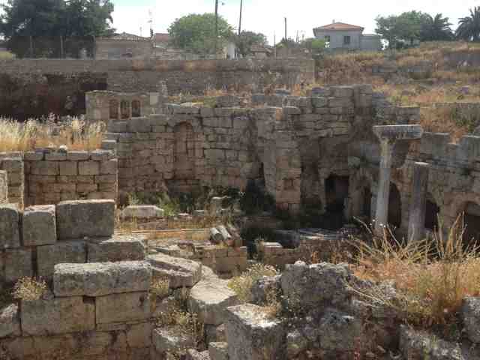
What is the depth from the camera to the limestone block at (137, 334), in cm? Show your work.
Edge pixels: (126, 334), (151, 334)
Physical span parallel to the image plane ≈ 27.9 cm
Apparent span = 151 − 126 = 25 px
Focal length ≈ 550 px
Distance = focal length × physical span / apparent span = 550 × 27.9 / 25 = 613.8 cm
